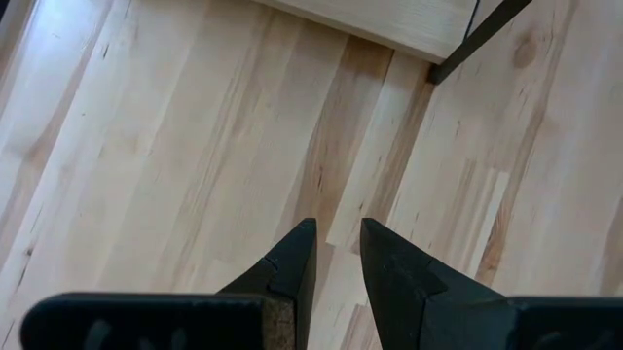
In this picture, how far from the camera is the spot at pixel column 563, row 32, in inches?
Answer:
Approx. 11.0 inches.
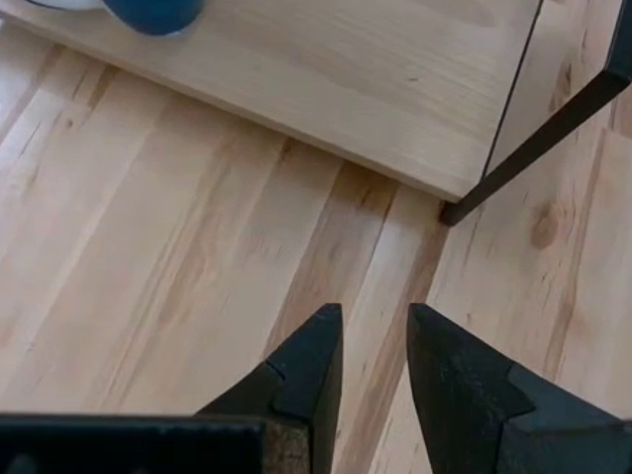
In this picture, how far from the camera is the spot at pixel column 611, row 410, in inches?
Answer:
Approx. 11.5 inches.
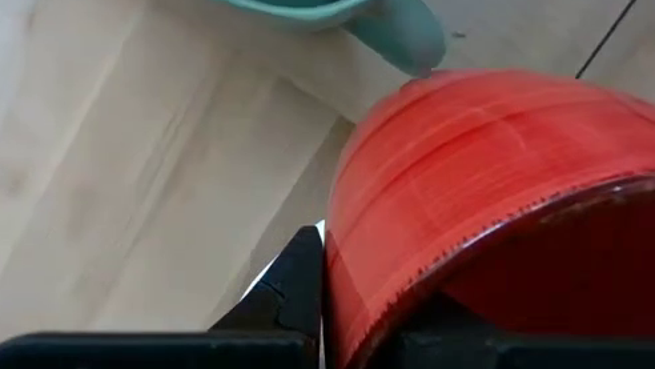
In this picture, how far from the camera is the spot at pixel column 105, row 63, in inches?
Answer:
Approx. 9.9 inches.
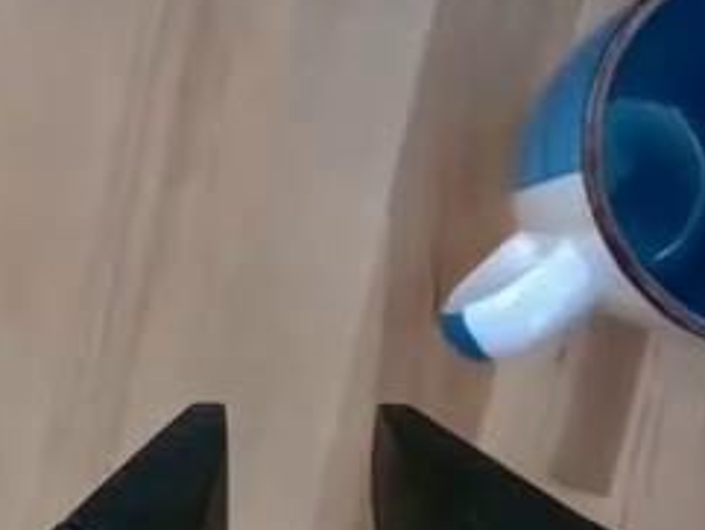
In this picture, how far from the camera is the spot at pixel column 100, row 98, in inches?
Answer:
Approx. 11.4 inches.
